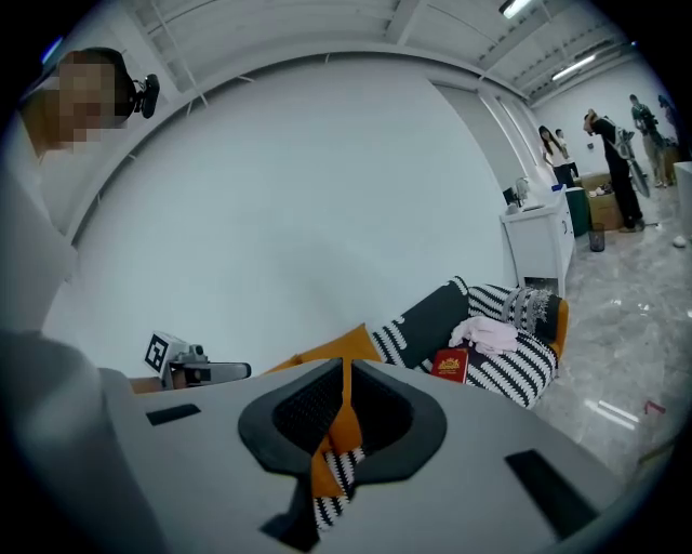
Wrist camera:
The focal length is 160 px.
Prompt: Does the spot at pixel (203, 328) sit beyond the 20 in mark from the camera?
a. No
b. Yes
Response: b. Yes

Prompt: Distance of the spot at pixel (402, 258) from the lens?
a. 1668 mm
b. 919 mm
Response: b. 919 mm

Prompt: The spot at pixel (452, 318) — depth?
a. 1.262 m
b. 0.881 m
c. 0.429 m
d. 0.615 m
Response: b. 0.881 m

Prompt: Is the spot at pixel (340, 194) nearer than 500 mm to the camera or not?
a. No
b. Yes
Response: a. No

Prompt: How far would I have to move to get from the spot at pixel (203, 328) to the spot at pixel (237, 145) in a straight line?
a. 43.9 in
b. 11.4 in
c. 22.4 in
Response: a. 43.9 in

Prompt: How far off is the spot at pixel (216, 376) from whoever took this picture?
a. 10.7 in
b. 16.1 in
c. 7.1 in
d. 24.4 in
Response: c. 7.1 in

